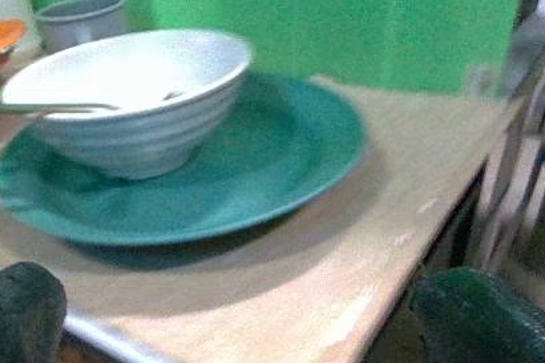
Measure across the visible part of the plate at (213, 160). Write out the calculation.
True size ≈ 20.3 cm
Edge pixels: (10, 211), (363, 123)
Apparent size = √((363 − 10)² + (211 − 123)²) = 364 px
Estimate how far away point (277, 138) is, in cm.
35.7
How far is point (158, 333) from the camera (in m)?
0.239
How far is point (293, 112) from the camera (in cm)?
36.8
